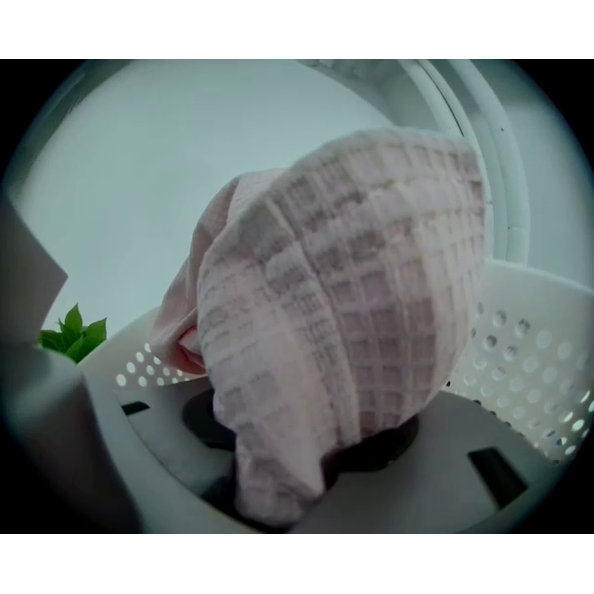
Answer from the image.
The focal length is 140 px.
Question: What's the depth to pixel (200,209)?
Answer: 12 inches

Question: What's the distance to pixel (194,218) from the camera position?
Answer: 12 inches

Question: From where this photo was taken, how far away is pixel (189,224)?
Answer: 12 inches

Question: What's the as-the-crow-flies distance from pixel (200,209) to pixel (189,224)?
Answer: 2 inches

